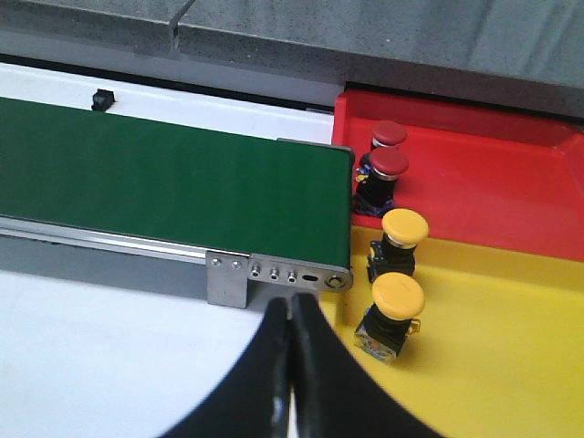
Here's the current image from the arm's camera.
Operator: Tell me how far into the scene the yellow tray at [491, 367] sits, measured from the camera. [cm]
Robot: About 36.6 centimeters from the camera.
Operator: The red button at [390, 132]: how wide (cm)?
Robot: I'd say 3.5 centimeters.
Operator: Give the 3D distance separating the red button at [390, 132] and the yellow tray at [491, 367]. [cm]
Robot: ~23.4 centimeters
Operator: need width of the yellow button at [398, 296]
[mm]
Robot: Approximately 36 millimeters.
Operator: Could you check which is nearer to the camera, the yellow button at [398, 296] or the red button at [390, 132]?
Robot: The closer one is the yellow button.
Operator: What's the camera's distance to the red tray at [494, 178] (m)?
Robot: It's 0.545 meters away.
